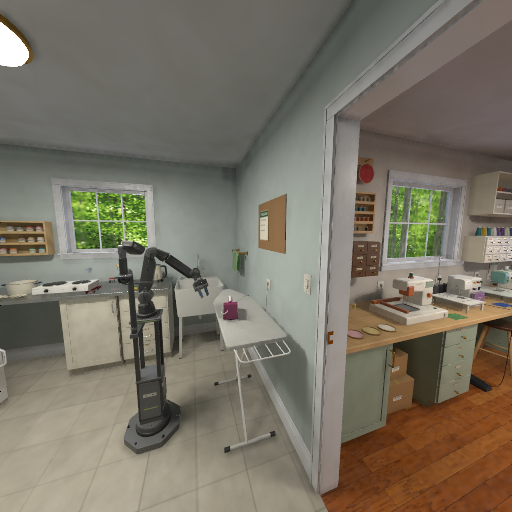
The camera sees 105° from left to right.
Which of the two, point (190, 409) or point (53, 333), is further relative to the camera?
point (53, 333)

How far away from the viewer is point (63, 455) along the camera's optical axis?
4.365 ft

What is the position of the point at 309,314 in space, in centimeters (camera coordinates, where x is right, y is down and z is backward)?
(32.0, 35.0, -117.2)

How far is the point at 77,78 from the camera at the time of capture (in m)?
1.20

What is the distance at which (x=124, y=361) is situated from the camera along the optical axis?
2270mm

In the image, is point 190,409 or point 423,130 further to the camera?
point 423,130

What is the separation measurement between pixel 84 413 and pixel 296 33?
9.713ft

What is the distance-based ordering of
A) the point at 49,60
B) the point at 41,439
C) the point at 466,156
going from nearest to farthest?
1. the point at 49,60
2. the point at 41,439
3. the point at 466,156

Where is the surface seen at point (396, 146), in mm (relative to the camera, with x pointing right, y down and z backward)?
(1385, -1079, -1931)

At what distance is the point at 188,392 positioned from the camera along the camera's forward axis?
6.092ft

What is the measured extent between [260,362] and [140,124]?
253.8 centimetres

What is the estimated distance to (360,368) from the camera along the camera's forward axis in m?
1.31

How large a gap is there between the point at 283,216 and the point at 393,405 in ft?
6.00

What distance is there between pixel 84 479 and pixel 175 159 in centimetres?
293.0

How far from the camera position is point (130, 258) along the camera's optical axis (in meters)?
2.58

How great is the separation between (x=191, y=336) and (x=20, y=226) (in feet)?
7.65

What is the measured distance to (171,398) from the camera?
178.9cm

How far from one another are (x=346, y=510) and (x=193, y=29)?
101.09 inches

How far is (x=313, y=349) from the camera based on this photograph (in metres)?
1.15

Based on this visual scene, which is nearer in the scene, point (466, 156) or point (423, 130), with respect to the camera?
point (423, 130)

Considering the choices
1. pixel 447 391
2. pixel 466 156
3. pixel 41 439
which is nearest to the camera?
pixel 41 439

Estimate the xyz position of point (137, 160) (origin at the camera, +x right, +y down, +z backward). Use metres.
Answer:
(-1.501, -1.209, -2.482)

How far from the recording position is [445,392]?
1646 mm
